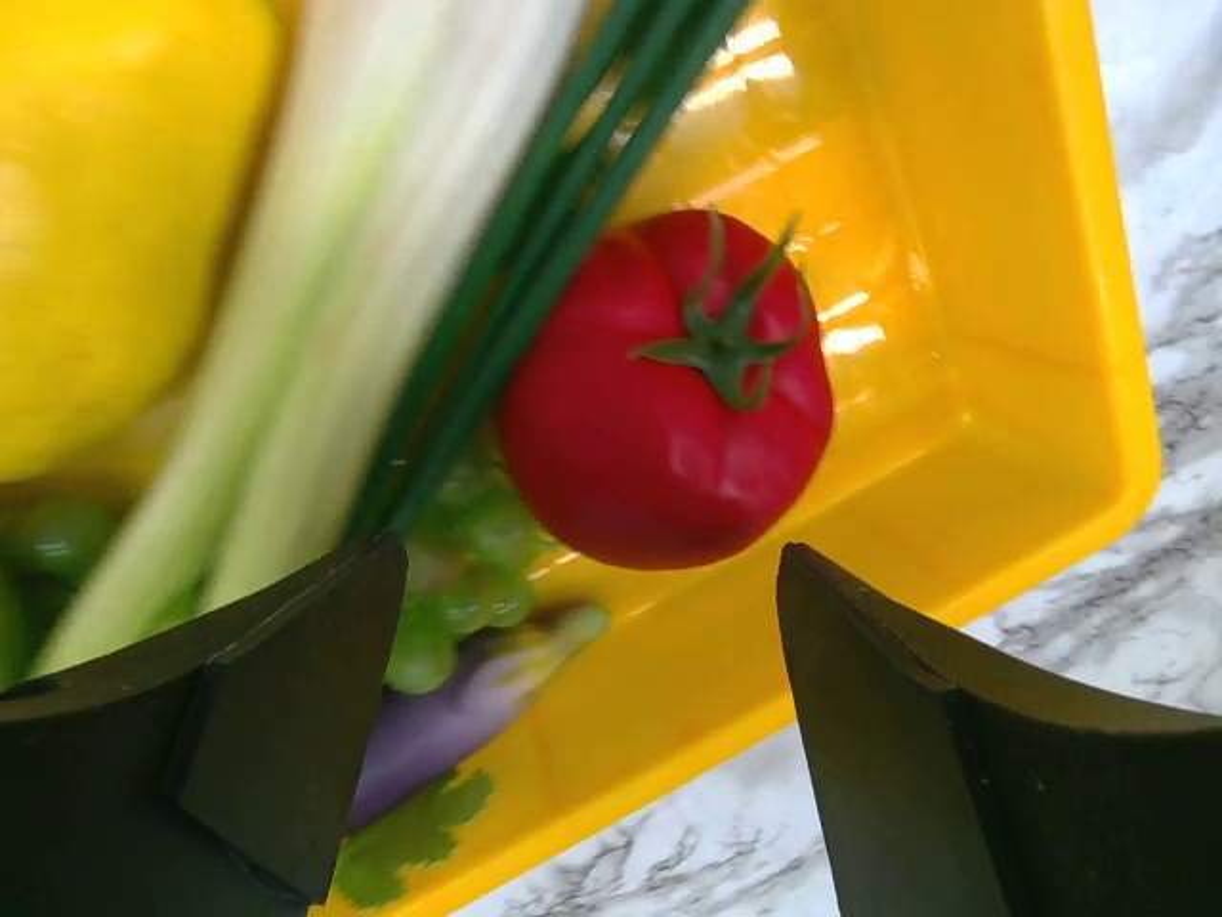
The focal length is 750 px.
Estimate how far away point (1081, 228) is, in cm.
16.6
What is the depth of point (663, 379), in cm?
14.6
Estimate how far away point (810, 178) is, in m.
0.206
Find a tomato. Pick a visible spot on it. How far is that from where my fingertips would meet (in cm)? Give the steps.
Where the fingertips would meet: at (584, 562), depth ≈ 14.9 cm
Tomato: at (659, 394), depth ≈ 14.6 cm
Ahead = object depth - fingertip depth = 14.6 - 14.9 = -0.3 cm
Right of the fingertips ≈ 1.5 cm
Down from the fingertips ≈ -3.3 cm
Distance = sqrt(ahead^2 + right^2 + down^2) = sqrt((-0.3)^2 + 1.5^2 + (-3.3)^2) = 3.6 cm
